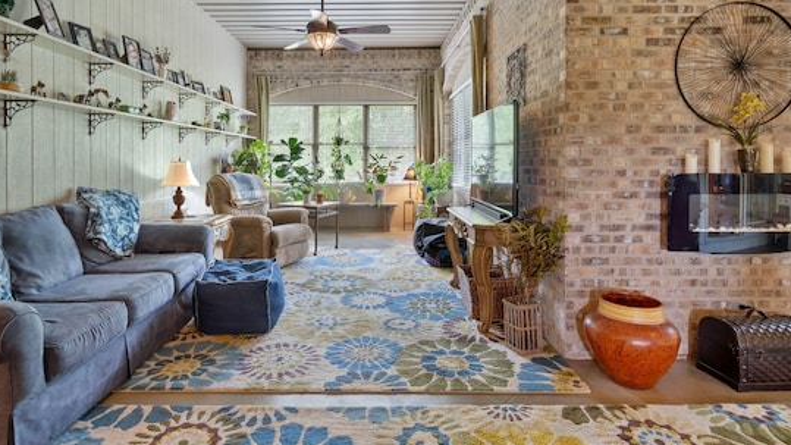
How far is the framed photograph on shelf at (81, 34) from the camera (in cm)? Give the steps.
Edge pixels: (69, 21), (95, 51)
Physical size: about 29.4 cm
Size in the image = sqrt((95 - 69)^2 + (51 - 21)^2) = 40 px
Focal length: about 480 px
Depth = focal length * physical size / size in the image = 480 * 29.4 / 40 = 352.8 cm
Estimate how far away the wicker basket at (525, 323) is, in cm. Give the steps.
Edge pixels: (523, 301), (523, 355)
Physical size: about 33.4 cm
Size in the image = 355 - 301 = 54 px
Depth = focal length * physical size / size in the image = 480 * 33.4 / 54 = 296.9 cm
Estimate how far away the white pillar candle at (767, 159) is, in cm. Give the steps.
Edge pixels: (766, 140), (766, 173)
Physical size: about 19.5 cm
Size in the image = 173 - 140 = 33 px
Depth = focal length * physical size / size in the image = 480 * 19.5 / 33 = 283.6 cm
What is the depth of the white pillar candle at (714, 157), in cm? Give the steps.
Edge pixels: (713, 138), (713, 173)
Physical size: about 20.9 cm
Size in the image = 173 - 138 = 35 px
Depth = focal length * physical size / size in the image = 480 * 20.9 / 35 = 286.6 cm
